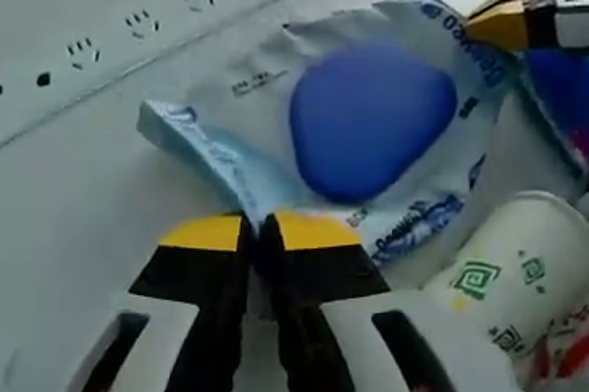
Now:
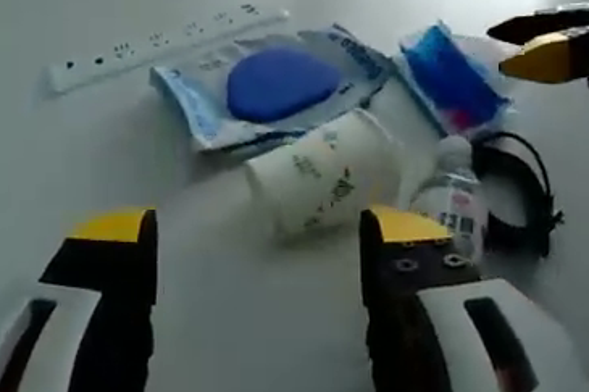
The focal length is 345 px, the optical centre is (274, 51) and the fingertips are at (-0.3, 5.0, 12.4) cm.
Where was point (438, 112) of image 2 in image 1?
[561, 133]
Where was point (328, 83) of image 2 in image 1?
[444, 101]
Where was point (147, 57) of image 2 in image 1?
[128, 62]
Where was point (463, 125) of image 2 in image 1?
[587, 150]
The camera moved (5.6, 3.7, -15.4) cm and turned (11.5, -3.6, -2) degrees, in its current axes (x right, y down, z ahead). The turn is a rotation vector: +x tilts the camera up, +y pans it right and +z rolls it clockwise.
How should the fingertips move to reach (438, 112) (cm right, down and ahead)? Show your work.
Match in image 1: (561, 133)
Lens distortion: too large to triangulate
Depth by eye ~ 29.8 cm
Right of the camera ~ 15.5 cm
Down from the camera ~ 5.8 cm
Offset = (right, down, depth) - fingertips = (15.5, 5.8, 29.8) - (-0.3, 5.0, 12.4) = (15.8, 0.8, 17.4) cm
Would the fingertips close on that exact spot? no
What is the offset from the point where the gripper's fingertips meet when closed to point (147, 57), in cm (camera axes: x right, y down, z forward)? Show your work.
Match in image 1: (128, 62)
Lens distortion: small
Corrected for the turn = (128, 62) rotated by (-11.5, 3.6, 2) degrees = (148, 127)
Parallax in y = 127 - 57 = 70 px
Pixels from centre = 127 - 51 = 76 px
Depth = (focal length * move down - pixels from centre * move ahead) / parallax = (345 * 3.7 - 76 * (-15.4)) / 70 = (1276.5 - (-1170.4)) / 70 = 2446.9 / 70 = 35.0 cm
Right of the camera ~ -13.6 cm
Down from the camera ~ 0.6 cm
Offset = (right, down, depth) - fingertips = (-13.6, 0.6, 35.0) - (-0.3, 5.0, 12.4) = (-13.3, -4.4, 22.6) cm
Would the fingertips close on that exact spot? no
